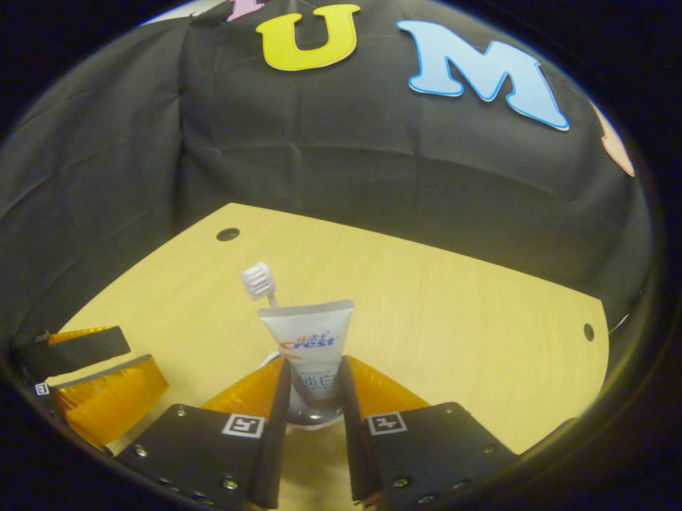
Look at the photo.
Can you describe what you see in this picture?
Your gripper's jaws are around a white Crest toothpaste tube on a light wooden table, with a toothbrush head showing behind it and colorful letters on a black cloth in the background.
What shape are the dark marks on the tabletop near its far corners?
They are round, looking like ovals from this angle.
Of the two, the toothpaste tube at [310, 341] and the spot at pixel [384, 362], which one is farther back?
The spot at pixel [384, 362], it's more distant.
